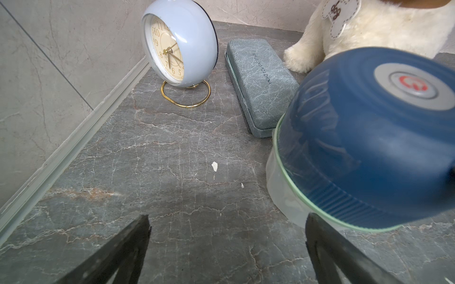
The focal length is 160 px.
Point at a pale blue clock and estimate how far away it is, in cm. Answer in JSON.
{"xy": [179, 46], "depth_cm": 16.6}
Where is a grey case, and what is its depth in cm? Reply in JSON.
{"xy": [261, 83], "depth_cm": 19.5}
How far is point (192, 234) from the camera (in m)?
0.135
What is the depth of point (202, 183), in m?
0.159
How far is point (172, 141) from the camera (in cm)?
18.7
